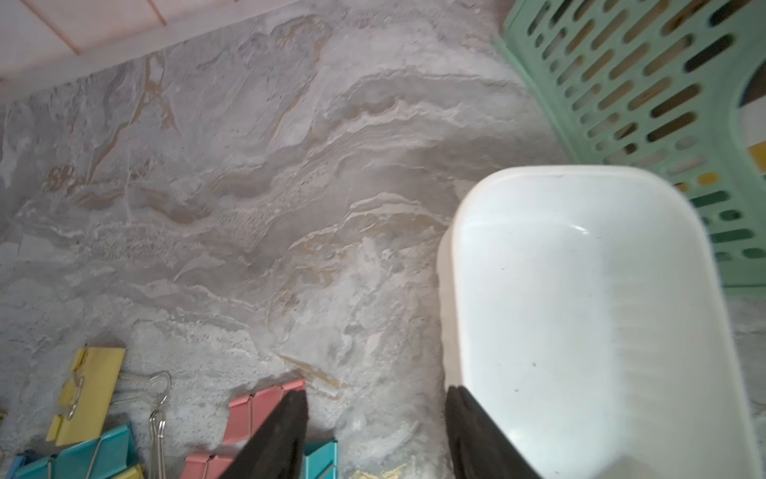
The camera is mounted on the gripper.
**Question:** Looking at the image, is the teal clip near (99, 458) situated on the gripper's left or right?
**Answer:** left

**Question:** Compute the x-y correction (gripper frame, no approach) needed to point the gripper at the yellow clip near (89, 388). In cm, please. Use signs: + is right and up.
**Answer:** -18.2, -6.4

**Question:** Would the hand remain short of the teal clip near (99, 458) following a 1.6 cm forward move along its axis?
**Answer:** Yes

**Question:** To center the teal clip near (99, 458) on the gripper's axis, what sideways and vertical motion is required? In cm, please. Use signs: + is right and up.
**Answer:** -17.1, -9.6

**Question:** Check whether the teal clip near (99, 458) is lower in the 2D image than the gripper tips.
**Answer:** Yes

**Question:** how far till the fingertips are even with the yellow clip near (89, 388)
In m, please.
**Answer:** 0.050

